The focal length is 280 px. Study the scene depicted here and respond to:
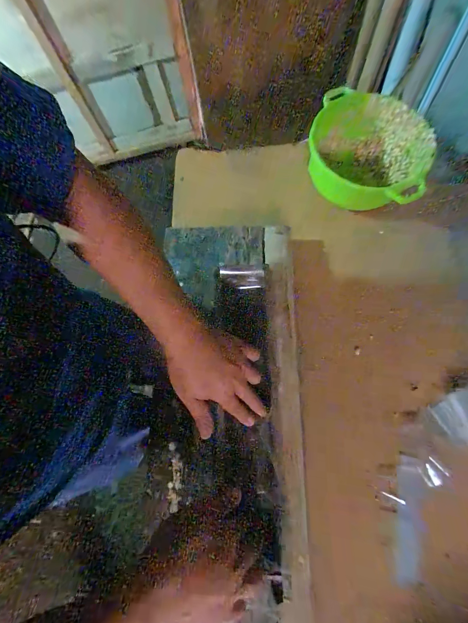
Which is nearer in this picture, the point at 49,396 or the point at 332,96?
the point at 49,396

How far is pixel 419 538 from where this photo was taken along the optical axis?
396mm

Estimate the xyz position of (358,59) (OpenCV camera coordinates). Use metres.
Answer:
(0.369, -0.747, 0.826)

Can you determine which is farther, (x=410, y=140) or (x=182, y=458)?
(x=410, y=140)

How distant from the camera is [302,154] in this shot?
490 millimetres

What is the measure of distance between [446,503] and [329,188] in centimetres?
53.2

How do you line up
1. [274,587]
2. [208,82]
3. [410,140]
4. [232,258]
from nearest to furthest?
[274,587], [208,82], [232,258], [410,140]

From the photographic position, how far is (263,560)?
1.103 ft

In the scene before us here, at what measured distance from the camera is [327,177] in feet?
1.628

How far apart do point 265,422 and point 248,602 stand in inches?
7.59

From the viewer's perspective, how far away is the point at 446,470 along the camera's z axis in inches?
16.22

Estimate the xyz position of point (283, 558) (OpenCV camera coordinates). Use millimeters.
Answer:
(60, 298, 337)

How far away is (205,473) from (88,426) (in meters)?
0.169

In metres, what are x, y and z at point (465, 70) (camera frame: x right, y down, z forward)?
(0.672, -0.701, 0.810)

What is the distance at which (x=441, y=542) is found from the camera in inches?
15.23

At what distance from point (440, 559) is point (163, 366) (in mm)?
463

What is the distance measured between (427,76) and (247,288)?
1.007 metres

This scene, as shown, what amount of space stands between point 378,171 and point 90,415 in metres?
0.651

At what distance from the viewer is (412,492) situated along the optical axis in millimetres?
412

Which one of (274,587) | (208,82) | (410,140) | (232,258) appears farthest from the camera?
(410,140)

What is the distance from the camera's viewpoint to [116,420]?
37.5 centimetres

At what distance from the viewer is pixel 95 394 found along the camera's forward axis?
14.32 inches

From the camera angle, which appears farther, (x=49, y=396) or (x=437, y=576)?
(x=437, y=576)
